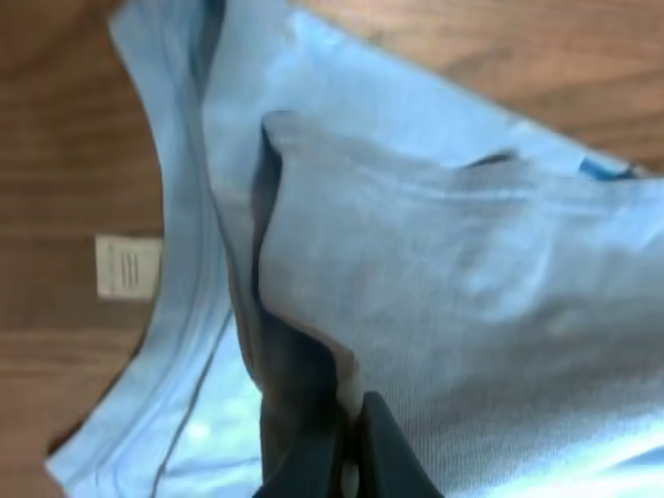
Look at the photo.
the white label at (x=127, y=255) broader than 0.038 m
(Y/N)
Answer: N.
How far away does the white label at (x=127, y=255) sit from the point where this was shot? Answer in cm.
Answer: About 17 cm.
